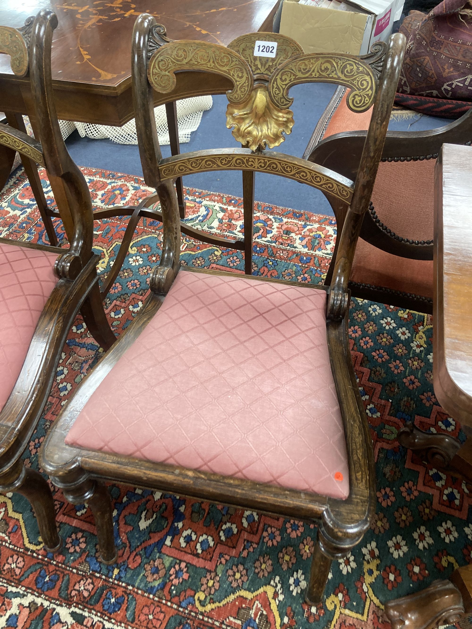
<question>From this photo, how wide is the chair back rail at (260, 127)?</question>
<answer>16.7 inches.</answer>
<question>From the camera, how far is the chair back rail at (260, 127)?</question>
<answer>33.1 inches.</answer>
